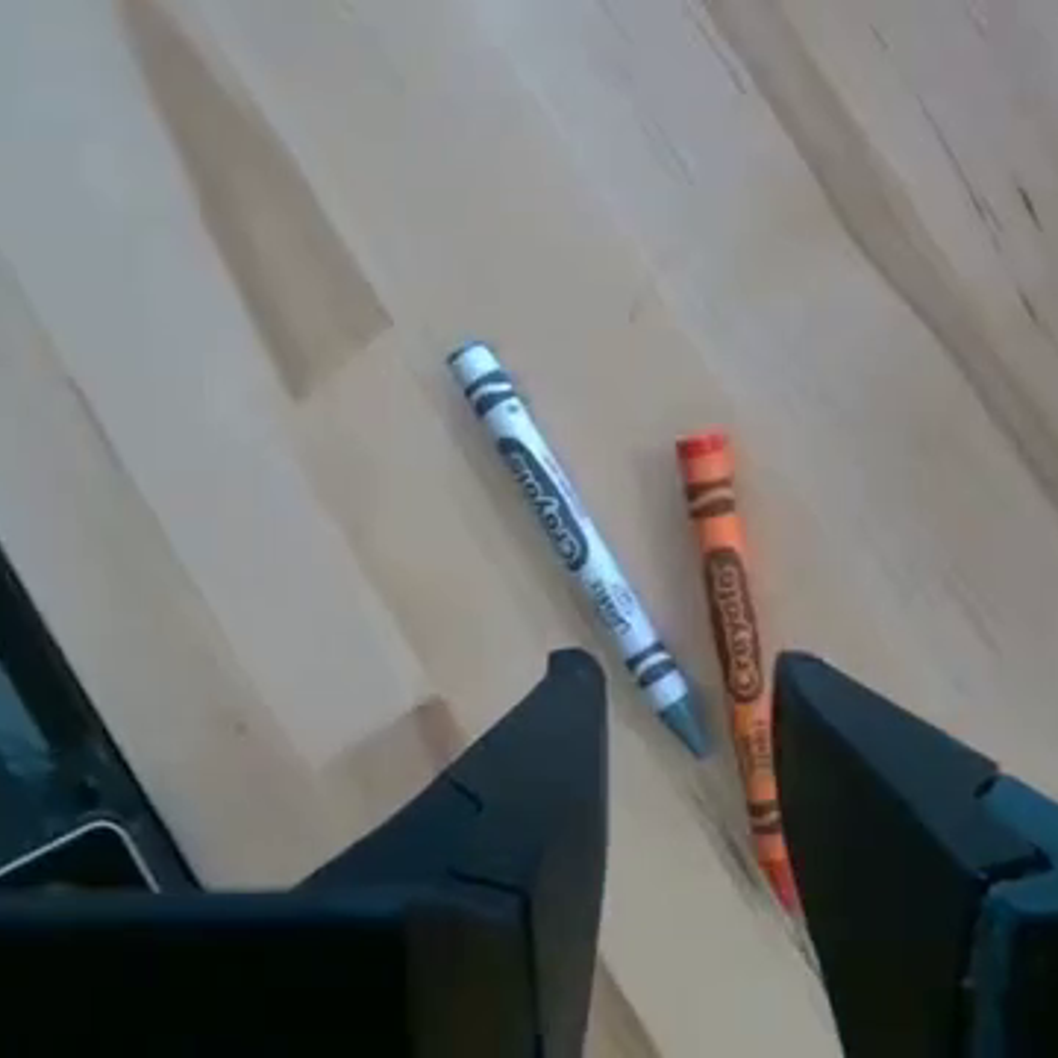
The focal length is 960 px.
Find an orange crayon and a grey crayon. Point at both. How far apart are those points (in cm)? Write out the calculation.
Orange crayon: pixel (733, 630), depth ≈ 17.9 cm
Grey crayon: pixel (571, 545), depth ≈ 18.6 cm
Offset across the image ≈ 3.4 cm
Depth offset = 18.6 - 17.9 = 0.7 cm
Distance = √(offset across the image² + depth offset²) = √(3.4² + 0.7²) = 3.5 cm
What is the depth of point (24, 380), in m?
0.24
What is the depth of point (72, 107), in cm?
21.6
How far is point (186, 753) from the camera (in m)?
0.24
